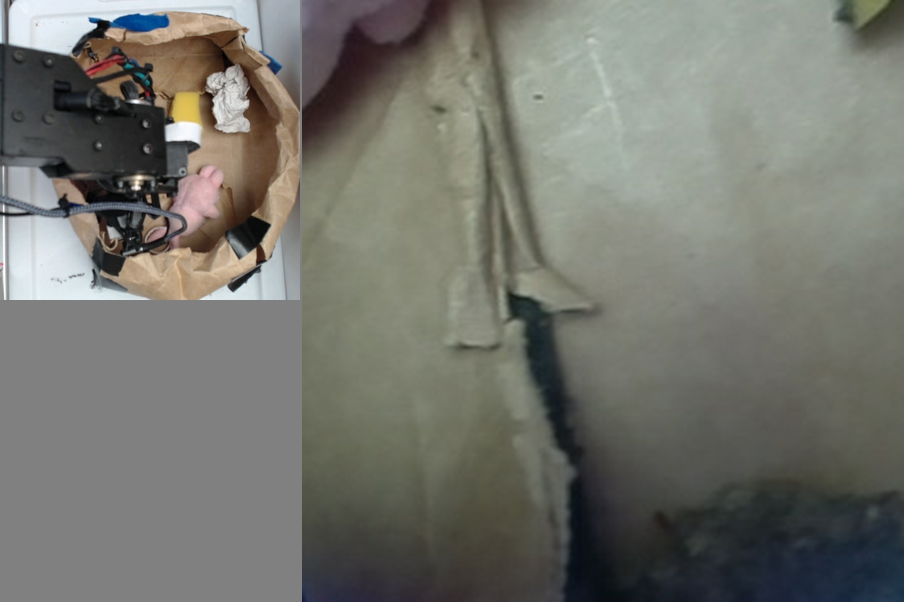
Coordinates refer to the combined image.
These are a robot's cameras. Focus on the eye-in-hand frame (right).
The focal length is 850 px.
1. How far does the camera sit from the point at (328, 575) (cm)? Tell me briefly.
The camera is 12.2 centimetres from the point at (328, 575).
2. Could you estimate how far the point at (771, 229) is from the camera (cm)? Tell me briefly.
11.6 centimetres or so.
3. What is the distance between the camera and the point at (524, 329) (cm)? Tell me briefly.
It's roughly 11.5 centimetres from the lens.
4. Is the point at (618, 585) at less than 5 centimetres from the camera?
no
5. From the viewpoint of this shot, is the point at (712, 47) under 30 centimetres away?
yes
